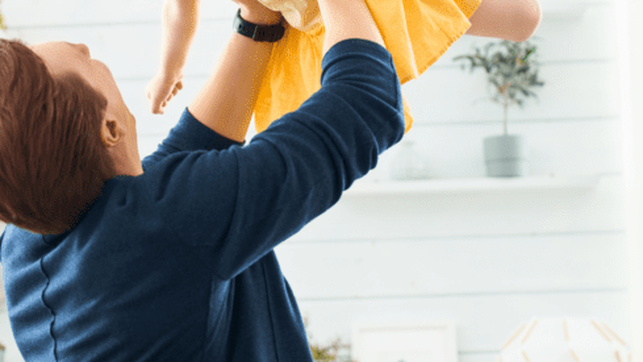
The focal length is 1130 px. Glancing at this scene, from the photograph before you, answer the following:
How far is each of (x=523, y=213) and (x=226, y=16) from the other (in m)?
1.03

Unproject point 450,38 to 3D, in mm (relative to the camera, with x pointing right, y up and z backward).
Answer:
(158, 174, -1387)

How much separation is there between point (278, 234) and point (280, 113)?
17.1 inches

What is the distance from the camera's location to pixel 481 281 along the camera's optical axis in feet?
10.7

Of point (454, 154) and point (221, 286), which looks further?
point (454, 154)

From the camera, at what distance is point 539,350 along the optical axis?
299cm

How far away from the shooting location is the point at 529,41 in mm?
3229

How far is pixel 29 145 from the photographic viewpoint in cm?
106

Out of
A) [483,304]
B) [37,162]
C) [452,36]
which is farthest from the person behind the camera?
[483,304]

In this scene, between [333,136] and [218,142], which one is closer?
[333,136]

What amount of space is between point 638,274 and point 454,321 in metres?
0.51

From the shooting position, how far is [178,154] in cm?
116

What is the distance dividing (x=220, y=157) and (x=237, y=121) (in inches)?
14.4

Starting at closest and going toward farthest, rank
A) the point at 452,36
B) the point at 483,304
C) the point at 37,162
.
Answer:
the point at 37,162
the point at 452,36
the point at 483,304

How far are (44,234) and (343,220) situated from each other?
82.9 inches

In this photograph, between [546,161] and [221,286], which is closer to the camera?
[221,286]

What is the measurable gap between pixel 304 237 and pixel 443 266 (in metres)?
0.40

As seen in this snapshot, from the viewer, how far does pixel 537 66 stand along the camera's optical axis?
128 inches

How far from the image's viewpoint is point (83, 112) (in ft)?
3.66

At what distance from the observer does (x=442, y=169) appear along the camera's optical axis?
10.7ft

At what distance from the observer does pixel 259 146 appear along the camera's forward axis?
1.08m

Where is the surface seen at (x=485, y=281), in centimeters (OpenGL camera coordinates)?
(46, -28, -325)

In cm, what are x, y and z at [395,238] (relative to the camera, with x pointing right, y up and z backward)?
(21, -16, -325)
